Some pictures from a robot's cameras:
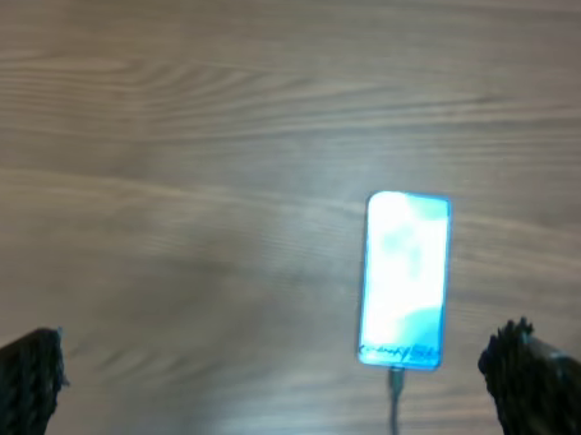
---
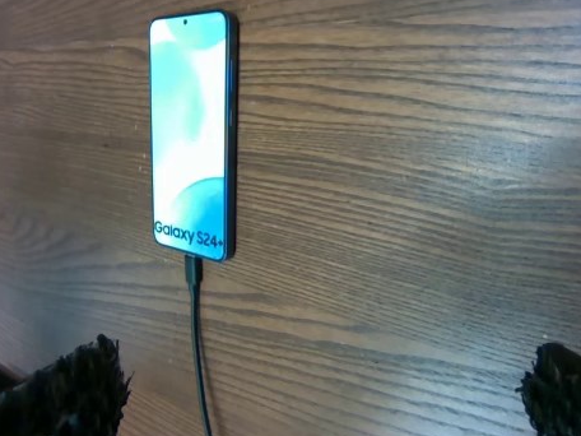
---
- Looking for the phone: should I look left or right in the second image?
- left
